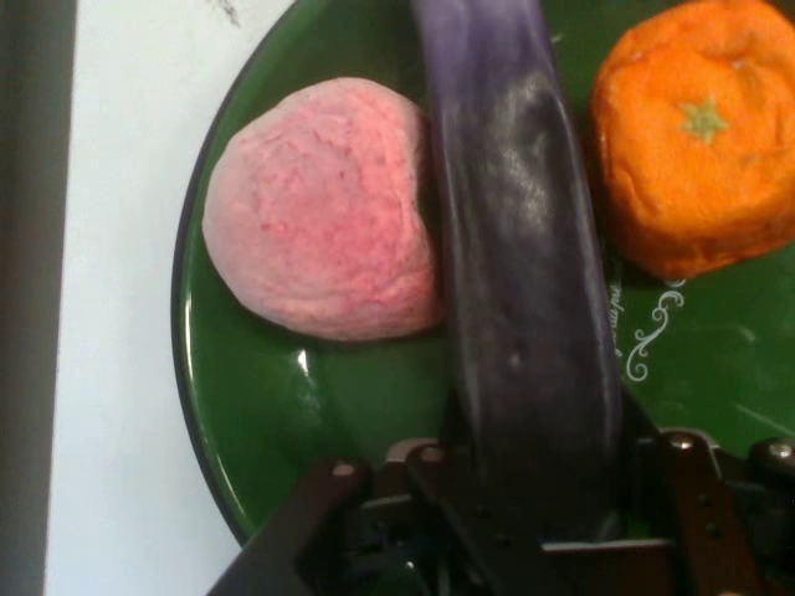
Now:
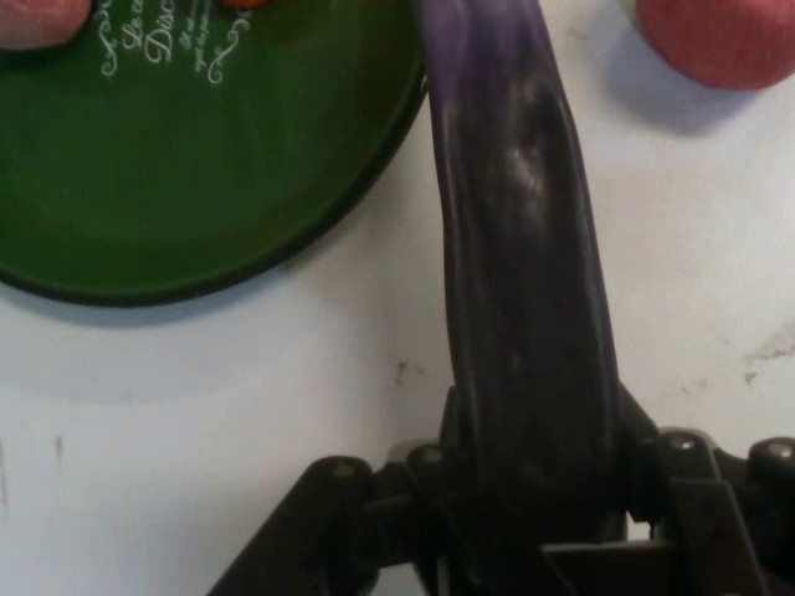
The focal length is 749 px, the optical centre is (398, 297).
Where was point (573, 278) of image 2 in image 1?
moved
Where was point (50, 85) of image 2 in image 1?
[409, 375]
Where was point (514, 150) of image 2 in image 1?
moved
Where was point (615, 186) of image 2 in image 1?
out of view
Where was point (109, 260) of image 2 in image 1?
out of view
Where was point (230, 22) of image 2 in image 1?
[654, 295]
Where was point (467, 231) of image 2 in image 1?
moved
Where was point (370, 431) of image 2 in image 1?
out of view
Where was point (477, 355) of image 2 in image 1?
moved
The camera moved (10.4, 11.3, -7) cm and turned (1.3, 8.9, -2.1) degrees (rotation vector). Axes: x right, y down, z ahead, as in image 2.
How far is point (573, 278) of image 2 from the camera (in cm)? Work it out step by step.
In image 1: it moved, so can't triangulate
Depth ≈ 15.9 cm
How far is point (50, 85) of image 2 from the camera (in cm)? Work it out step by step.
In image 1: (409, 375)
Lens distortion: small
Without the rotation = (409, 375) rotated by (-1.3, -8.9, 2.1) degrees = (289, 391)
Disparity in y = 391 - 85 = 306 px
Pixels from centre = 391 - 297 = 94 px
Depth = (focal length · move down - pixels from centre · move ahead) / disparity = (749 · 11.3 - 94 · (-7)) / 306 = (8463.7 - (-658)) / 306 = 9121.7 / 306 = 29.8 cm
